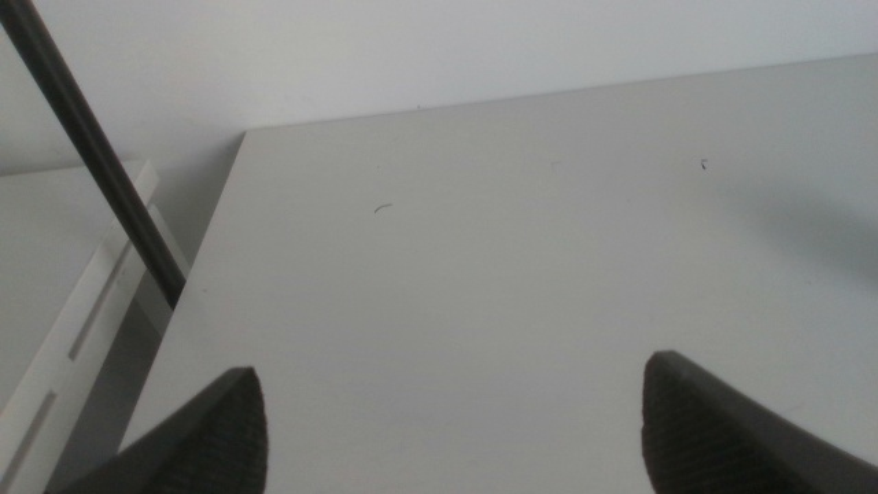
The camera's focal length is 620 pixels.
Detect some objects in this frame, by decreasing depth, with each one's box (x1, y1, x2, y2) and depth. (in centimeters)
- white drawer unit: [0, 162, 158, 494], 48.9 cm
- black metal pole: [0, 0, 185, 307], 34.7 cm

